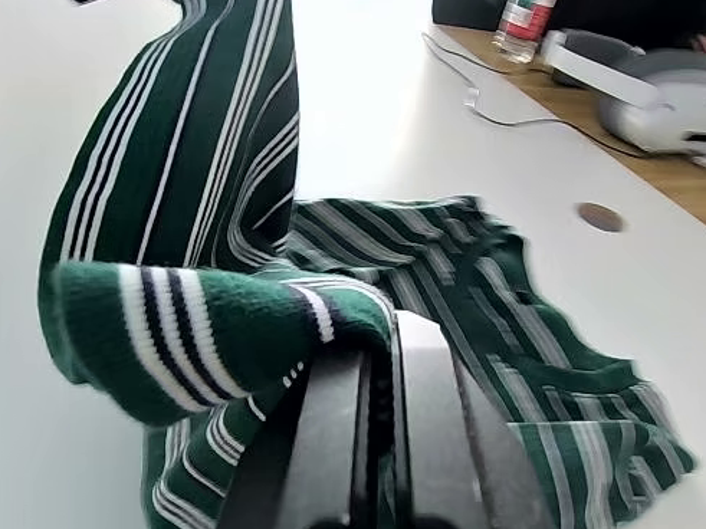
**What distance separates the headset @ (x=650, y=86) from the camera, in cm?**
Approximately 50.6cm.

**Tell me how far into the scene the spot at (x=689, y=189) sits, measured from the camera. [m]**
Around 0.476m.

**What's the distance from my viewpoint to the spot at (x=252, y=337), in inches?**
2.8in, roughly.

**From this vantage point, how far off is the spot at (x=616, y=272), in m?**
Maybe 0.334m.

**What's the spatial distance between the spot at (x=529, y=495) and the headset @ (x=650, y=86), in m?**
Roughly 0.608m in a straight line.

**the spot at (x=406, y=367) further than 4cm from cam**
yes

